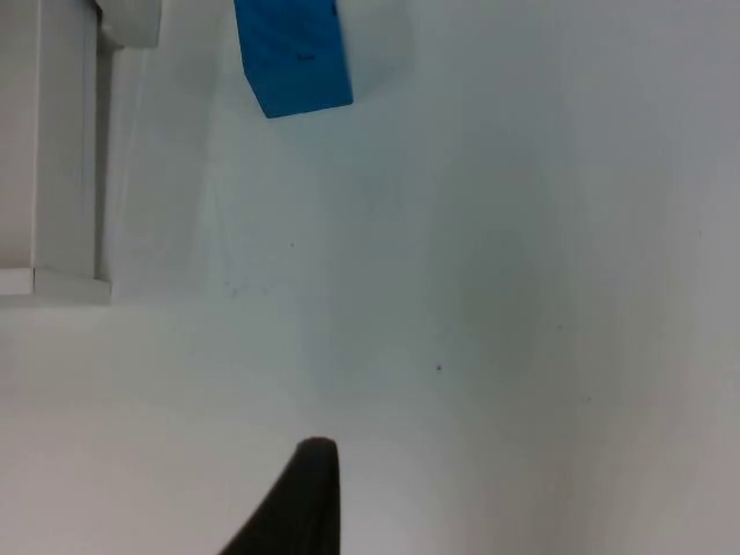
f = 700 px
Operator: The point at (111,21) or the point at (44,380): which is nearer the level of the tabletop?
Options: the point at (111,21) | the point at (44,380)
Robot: the point at (44,380)
